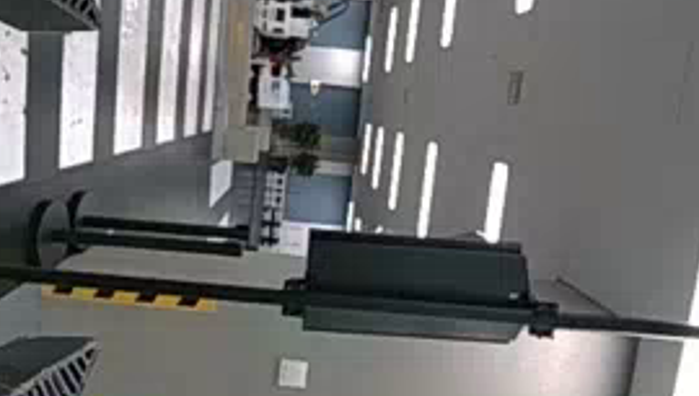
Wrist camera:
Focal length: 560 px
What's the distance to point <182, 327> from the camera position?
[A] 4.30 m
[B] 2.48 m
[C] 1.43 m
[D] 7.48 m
[B]
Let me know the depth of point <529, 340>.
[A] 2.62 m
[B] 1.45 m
[A]
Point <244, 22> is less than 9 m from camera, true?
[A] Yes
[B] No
[A]
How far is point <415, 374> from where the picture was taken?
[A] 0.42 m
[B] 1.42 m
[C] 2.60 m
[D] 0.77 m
[C]
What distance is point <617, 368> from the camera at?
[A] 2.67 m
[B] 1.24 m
[A]
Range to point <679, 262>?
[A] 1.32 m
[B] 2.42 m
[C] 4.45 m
[B]
